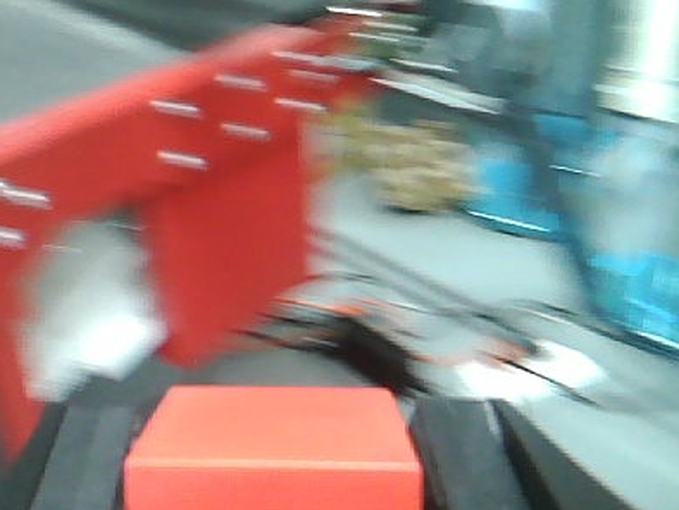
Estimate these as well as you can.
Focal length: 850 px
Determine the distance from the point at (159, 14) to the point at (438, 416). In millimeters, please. 912
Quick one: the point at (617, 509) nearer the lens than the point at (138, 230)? yes
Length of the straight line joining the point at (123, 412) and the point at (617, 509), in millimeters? 58
